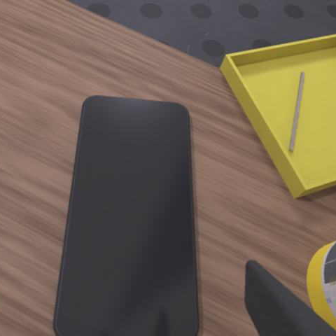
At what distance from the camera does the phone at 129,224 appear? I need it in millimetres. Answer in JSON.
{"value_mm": 191}
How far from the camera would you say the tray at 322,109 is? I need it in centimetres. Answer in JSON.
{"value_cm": 26.4}
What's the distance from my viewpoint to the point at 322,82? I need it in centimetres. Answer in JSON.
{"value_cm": 27.8}
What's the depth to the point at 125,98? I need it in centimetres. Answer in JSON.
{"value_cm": 23.1}
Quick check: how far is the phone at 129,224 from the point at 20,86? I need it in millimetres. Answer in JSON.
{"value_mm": 127}
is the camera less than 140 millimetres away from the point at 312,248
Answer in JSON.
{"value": false}
